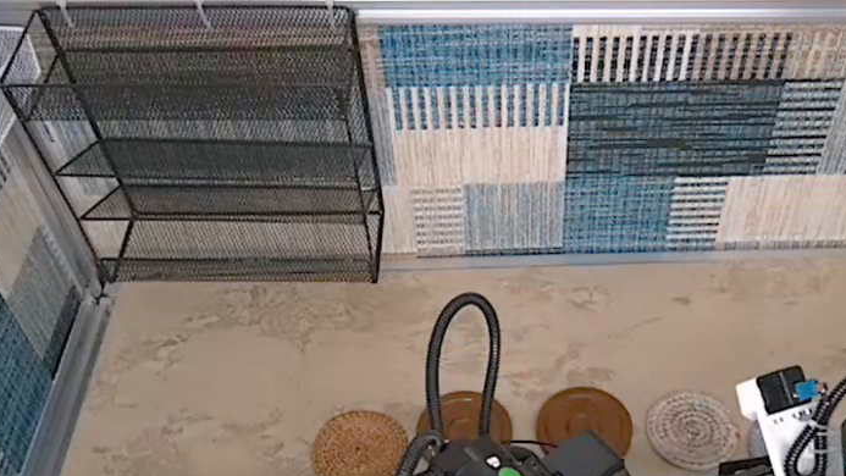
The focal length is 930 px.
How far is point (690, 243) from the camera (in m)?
1.263
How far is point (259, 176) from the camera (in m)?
1.162
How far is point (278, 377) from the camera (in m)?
1.121
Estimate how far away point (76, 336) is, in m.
1.214
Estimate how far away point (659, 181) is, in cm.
118.3
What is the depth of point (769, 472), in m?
0.711
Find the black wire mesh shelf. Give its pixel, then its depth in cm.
(180, 137), 111.1 cm
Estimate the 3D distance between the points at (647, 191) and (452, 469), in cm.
70.8
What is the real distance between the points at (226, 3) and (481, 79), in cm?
28.7
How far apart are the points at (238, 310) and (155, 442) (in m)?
0.213
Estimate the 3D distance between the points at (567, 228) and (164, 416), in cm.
55.9
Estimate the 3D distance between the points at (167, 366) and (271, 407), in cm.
14.9
